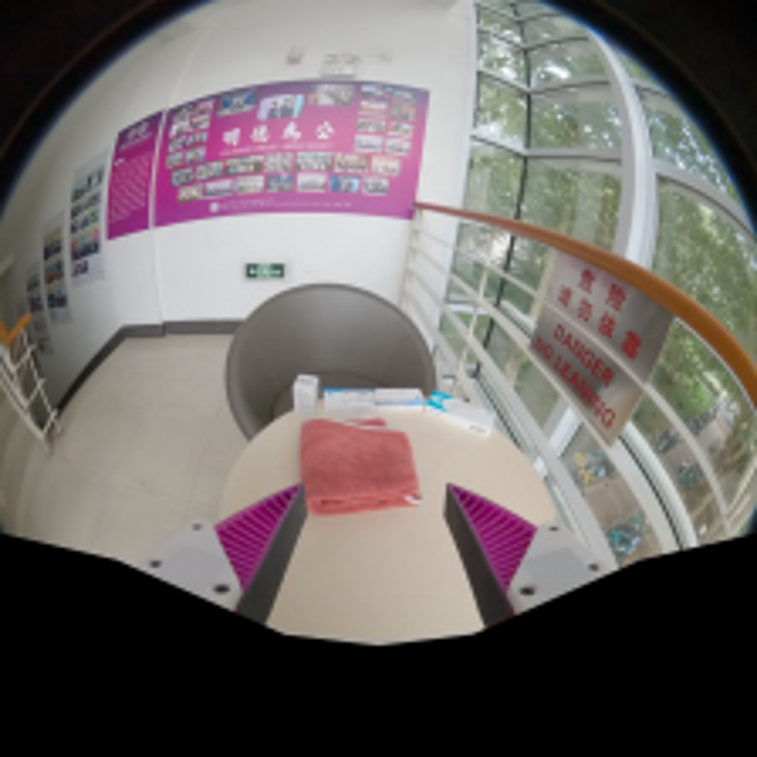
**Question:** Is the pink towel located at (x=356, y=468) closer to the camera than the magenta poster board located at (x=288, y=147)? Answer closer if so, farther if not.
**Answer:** closer

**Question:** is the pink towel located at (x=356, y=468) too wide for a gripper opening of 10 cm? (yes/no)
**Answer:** Yes.

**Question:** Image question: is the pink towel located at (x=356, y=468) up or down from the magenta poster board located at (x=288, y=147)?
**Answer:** down

